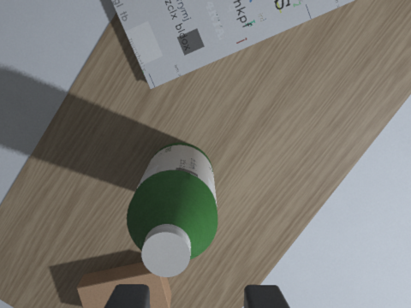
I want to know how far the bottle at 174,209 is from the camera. 28.8 cm from the camera.
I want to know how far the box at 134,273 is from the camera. 44.5 cm from the camera.
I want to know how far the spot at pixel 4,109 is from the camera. 43.2 cm from the camera.
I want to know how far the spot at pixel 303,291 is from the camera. 47.9 cm from the camera.
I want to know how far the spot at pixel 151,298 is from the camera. 44.4 cm from the camera.
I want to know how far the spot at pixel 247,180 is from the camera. 45.0 cm from the camera.
